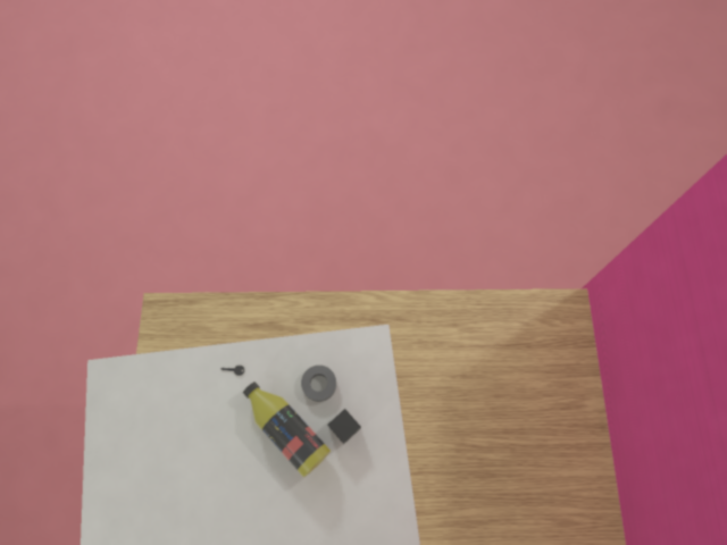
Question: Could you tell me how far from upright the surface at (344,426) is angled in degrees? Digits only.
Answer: 90

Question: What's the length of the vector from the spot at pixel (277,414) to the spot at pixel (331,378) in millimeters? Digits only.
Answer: 120

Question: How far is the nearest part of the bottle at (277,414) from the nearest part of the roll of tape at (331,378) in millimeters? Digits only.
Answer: 34

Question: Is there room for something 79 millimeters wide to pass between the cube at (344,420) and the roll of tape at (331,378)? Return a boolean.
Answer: False

